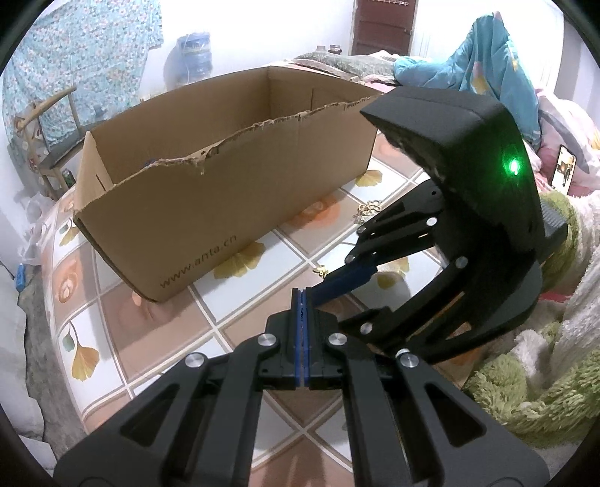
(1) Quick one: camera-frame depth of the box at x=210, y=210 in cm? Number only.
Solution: 14.9
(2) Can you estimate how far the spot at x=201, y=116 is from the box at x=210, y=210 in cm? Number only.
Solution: 23.1
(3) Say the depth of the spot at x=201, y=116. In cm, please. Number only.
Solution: 28.6
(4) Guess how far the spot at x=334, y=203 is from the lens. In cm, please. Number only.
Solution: 25.2
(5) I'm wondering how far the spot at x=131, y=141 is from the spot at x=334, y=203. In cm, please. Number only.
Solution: 28.2
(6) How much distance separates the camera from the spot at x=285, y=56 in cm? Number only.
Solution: 172.9
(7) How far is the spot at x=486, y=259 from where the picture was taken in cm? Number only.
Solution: 8.4
